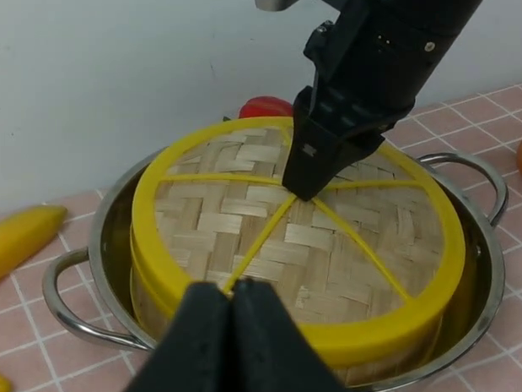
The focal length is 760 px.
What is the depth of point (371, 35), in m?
0.39
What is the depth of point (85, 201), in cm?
65.4
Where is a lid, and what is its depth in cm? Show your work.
Position in the image: (357, 252)
Edge pixels: (137, 188), (456, 284)
Size in the image = sqrt((456 - 137)^2 + (284 - 188)^2) = 333 px
Real size: about 21.1 cm
Depth = focal length * real size / size in the image = 760 * 21.1 / 333 = 48.2 cm
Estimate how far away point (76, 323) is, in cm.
44.7
